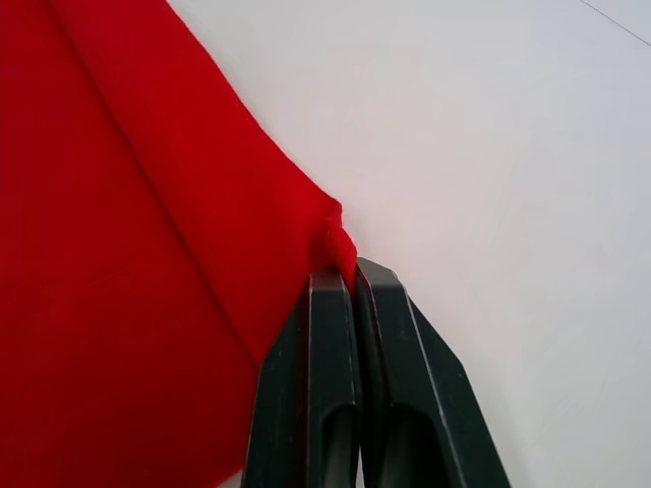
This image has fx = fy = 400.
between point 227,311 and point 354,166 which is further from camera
point 354,166
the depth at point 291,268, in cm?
10.3
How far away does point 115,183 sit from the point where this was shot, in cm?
12.6
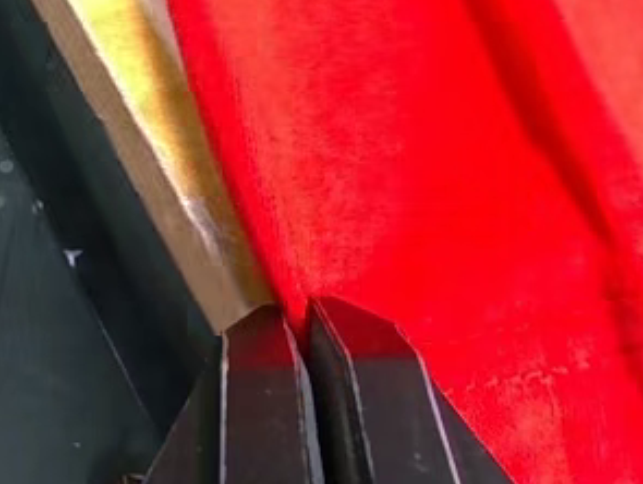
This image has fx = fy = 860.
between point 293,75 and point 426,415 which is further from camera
point 293,75
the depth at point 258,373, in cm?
7.7
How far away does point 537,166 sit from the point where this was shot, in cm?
12.0
